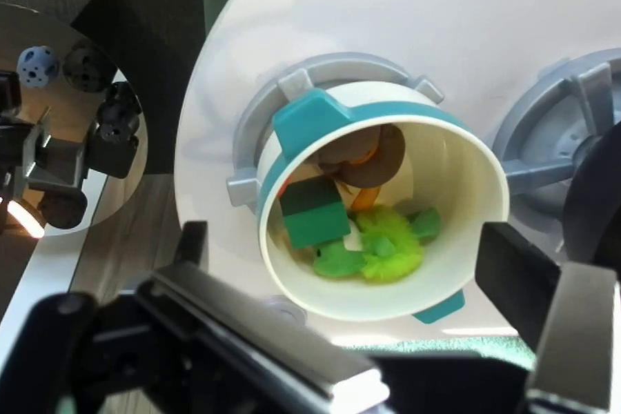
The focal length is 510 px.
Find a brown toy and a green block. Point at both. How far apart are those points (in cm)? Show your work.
Brown toy: at (359, 159), depth ~ 26.5 cm
Green block: at (313, 209), depth ~ 27.6 cm
Offset in the image plane ~ 3.5 cm
Depth offset = 27.6 - 26.5 = 1.1 cm
Distance = sqrt(offset in the image plane**2 + depth offset**2) = sqrt(3.5**2 + 1.1**2) = 3.7 cm
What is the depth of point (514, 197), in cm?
33.9
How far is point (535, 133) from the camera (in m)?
0.32
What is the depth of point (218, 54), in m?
0.29
